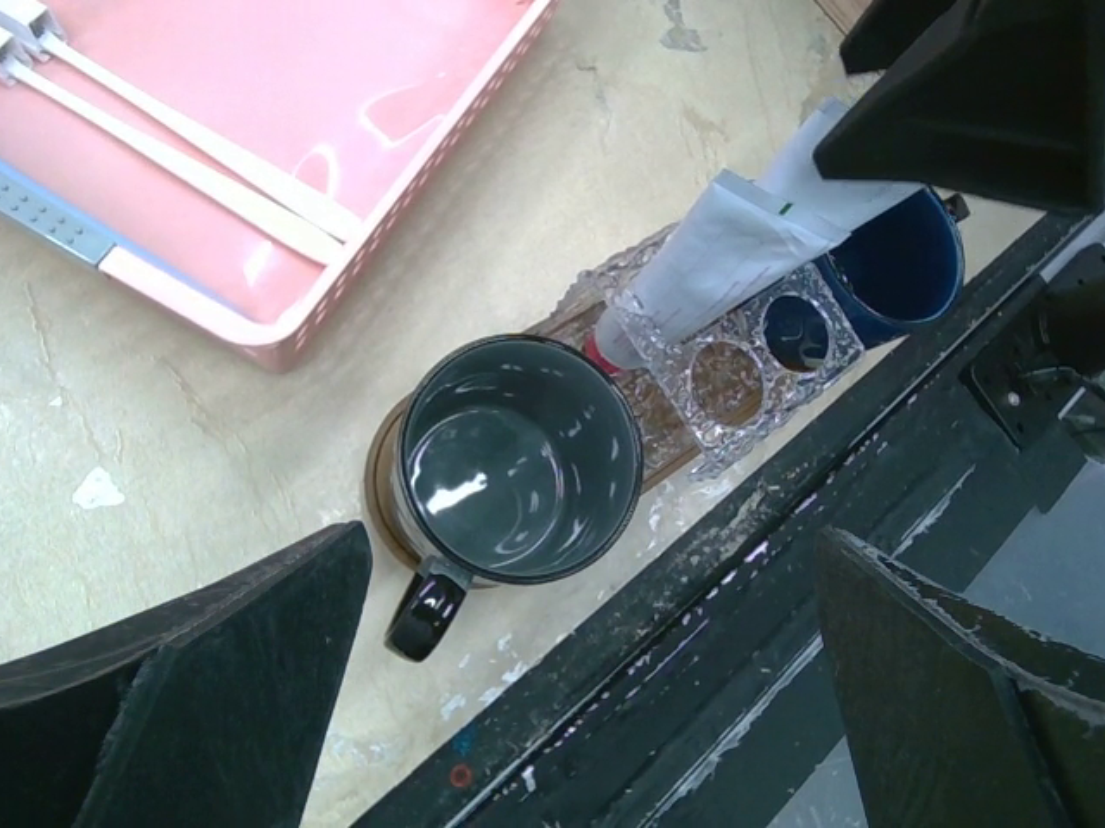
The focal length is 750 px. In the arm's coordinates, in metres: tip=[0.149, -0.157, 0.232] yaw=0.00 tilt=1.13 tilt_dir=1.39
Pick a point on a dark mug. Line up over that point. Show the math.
Dark mug: pixel (517, 444)
Where the gripper would land: (482, 569)
Offset right in the image ≈ 0.027 m
Offset up in the image ≈ 0.061 m
Image right, in the arm's axes = (cos(yaw), sin(yaw)) = (cos(0.00), sin(0.00)) = (1.000, 0.000)
Image up, in the arm's axes = (-sin(yaw), cos(yaw)) = (0.000, 1.000)
Move = offset right × image right + offset up × image up = 0.027 × (1.000, 0.000) + 0.061 × (0.000, 1.000) = (0.027, 0.061) m
Target = tip + move = (0.149, -0.157) + (0.027, 0.061) = (0.176, -0.096) m
Distance to move = √(0.027² + 0.061²) = 0.067 m
Lined up before moving (within 0.02 m)? 0.067 ≥ 0.02, so no
